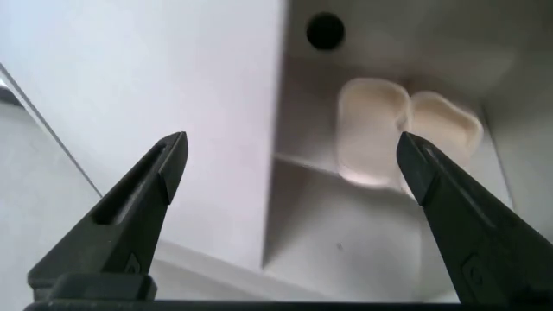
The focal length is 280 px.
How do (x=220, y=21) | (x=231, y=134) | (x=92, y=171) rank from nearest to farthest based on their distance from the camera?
(x=220, y=21), (x=231, y=134), (x=92, y=171)

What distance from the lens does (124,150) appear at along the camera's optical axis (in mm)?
339

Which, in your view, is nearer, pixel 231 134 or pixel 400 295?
pixel 231 134

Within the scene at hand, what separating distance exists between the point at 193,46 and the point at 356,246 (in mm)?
421

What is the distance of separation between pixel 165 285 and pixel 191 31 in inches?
21.61

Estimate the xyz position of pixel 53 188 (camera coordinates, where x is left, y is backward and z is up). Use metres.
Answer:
(0.571, -0.717, -0.088)

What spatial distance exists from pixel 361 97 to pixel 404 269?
292 millimetres

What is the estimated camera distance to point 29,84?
0.296 m

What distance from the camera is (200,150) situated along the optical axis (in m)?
0.298

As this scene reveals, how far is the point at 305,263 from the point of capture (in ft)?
1.563

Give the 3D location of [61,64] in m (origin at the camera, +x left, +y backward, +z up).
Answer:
(0.201, -0.263, 0.084)

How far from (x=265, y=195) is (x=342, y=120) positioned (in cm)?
15.1

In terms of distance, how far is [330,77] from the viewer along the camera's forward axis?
45.9 cm

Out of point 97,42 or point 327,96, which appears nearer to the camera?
point 97,42

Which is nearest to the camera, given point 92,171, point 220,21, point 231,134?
point 220,21

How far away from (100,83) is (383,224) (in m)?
0.480

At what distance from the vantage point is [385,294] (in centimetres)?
44.6

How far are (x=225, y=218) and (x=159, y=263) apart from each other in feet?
1.061

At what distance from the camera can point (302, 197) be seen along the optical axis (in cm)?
55.4

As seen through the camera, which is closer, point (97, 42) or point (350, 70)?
point (97, 42)

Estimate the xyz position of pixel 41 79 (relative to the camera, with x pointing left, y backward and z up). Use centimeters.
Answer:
(23.9, -28.6, 7.6)

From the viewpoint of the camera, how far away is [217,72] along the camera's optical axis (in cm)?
22.4

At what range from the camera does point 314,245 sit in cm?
49.4
